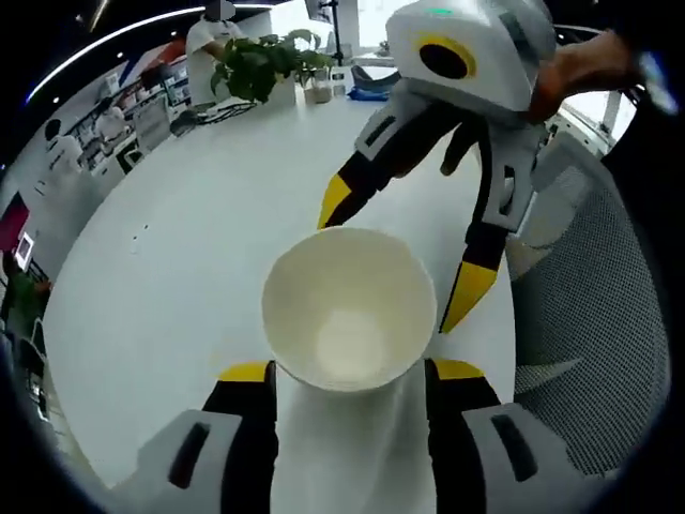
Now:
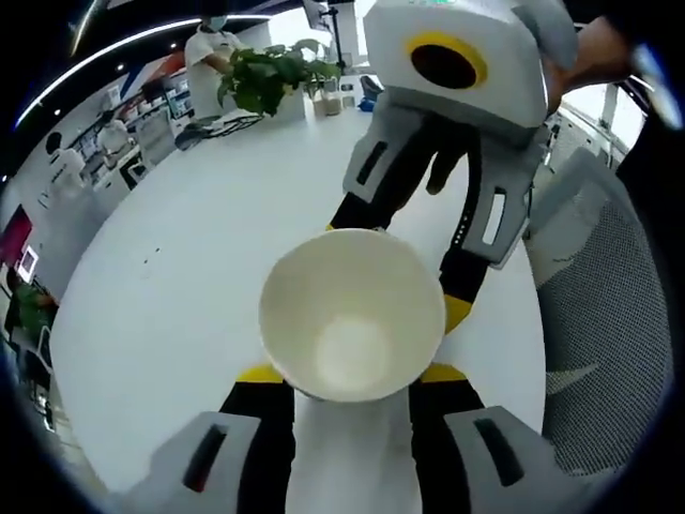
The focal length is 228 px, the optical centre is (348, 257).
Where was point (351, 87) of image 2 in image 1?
[342, 76]
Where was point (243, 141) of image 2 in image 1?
[236, 128]
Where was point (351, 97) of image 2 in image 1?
[342, 86]
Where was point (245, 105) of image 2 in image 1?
[238, 93]
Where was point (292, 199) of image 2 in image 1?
[274, 179]
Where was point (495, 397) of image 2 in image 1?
hidden
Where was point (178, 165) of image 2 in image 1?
[173, 151]
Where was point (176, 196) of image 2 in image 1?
[168, 179]
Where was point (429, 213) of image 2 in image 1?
[402, 192]
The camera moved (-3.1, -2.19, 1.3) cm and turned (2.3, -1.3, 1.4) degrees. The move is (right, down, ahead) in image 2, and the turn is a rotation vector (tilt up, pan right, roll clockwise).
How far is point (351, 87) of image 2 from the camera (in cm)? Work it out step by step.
In image 1: (342, 76)
Lens distortion: too large to triangulate
Estimated depth ≈ 61.9 cm
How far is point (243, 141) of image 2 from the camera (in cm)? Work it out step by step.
In image 1: (236, 128)
Lens distortion: too large to triangulate
Estimated depth ≈ 57.2 cm
